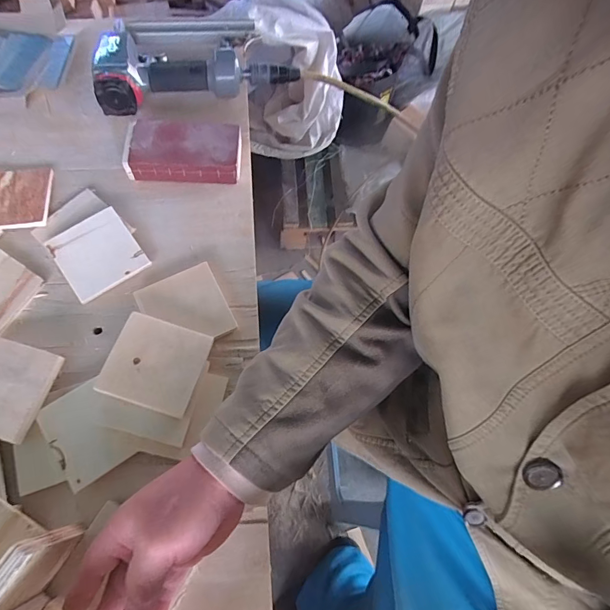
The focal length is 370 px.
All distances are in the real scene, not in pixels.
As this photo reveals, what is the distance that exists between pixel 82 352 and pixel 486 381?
39.5 cm

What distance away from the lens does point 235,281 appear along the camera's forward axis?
0.45 metres

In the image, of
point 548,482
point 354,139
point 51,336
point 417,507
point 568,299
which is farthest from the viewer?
point 354,139

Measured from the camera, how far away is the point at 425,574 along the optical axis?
1.402ft

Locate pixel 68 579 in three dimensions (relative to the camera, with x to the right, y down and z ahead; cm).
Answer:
(-21.7, 25.3, 30.1)

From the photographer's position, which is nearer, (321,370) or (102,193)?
(321,370)

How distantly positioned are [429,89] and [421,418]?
108.5 centimetres

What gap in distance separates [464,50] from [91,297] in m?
0.41

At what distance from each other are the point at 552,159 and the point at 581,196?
0.02 metres

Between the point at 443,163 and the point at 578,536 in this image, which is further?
the point at 578,536

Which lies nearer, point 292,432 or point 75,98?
point 292,432

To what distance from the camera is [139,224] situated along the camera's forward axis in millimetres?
461

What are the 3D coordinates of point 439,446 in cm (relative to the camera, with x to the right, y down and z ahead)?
(13.0, 14.3, 38.2)

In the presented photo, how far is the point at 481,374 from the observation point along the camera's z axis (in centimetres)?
25.3

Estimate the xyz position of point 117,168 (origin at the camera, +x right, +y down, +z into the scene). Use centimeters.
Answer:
(-26.1, -18.5, 50.1)

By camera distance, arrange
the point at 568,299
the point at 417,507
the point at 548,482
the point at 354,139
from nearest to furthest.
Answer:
the point at 568,299 → the point at 548,482 → the point at 417,507 → the point at 354,139

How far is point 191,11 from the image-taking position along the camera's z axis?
1.13 meters

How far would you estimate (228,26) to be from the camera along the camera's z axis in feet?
1.94

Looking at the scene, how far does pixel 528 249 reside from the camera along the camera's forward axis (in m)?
0.22

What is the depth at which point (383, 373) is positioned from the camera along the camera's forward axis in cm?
32.4

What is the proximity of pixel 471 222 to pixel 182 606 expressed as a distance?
1.276 feet

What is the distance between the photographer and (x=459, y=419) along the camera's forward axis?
0.856 ft

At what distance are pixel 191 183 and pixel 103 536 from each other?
413 millimetres
